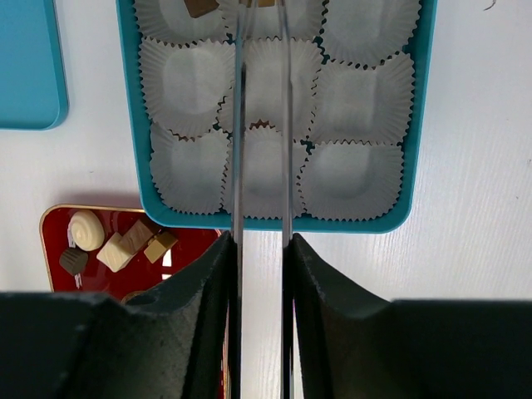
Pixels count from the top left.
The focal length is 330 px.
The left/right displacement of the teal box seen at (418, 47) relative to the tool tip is 9 centimeters to the right.
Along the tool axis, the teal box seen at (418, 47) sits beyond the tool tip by 12 centimeters.
